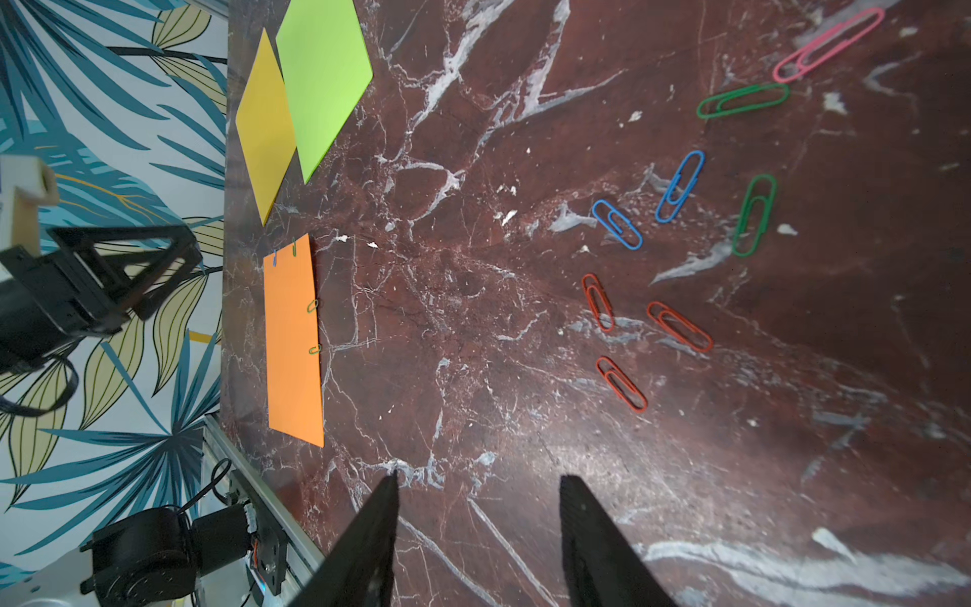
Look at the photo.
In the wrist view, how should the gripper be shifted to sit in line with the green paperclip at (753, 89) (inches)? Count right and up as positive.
[4.1, 3.8]
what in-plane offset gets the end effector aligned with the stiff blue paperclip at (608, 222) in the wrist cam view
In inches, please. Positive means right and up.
[2.5, 1.8]
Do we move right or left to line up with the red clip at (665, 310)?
right
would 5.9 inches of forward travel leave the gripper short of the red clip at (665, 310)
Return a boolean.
False
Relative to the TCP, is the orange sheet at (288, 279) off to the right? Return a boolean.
False
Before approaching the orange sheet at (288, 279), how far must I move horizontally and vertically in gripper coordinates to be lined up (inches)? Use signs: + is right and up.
[-9.0, -2.9]
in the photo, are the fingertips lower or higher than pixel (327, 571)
Higher
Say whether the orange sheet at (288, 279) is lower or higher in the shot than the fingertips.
Higher
